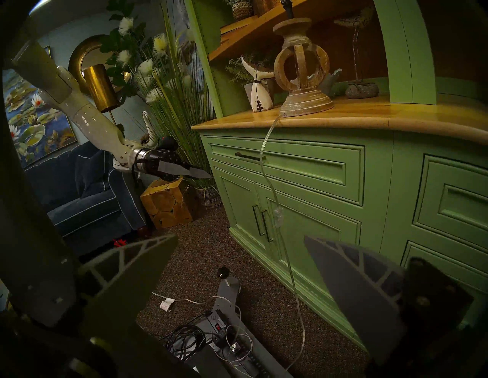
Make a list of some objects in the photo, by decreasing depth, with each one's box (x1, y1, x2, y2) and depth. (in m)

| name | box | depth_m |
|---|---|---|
| round gold mirror | [68, 34, 131, 96] | 1.586 |
| wooden cube stool | [140, 179, 198, 229] | 1.555 |
| gold lamp shade | [82, 64, 119, 113] | 1.447 |
| dark blue sofa | [25, 142, 146, 257] | 1.280 |
| tall artificial plant | [100, 0, 215, 174] | 1.194 |
| small potted plant | [225, 53, 275, 103] | 0.825 |
| white whale tail figurine | [241, 56, 274, 112] | 0.745 |
| small potted plant | [224, 0, 253, 21] | 0.689 |
| black power strip | [207, 309, 271, 378] | 0.569 |
| bird sculpture | [333, 5, 379, 99] | 0.477 |
| wooden table lamp | [273, 18, 334, 117] | 0.433 |

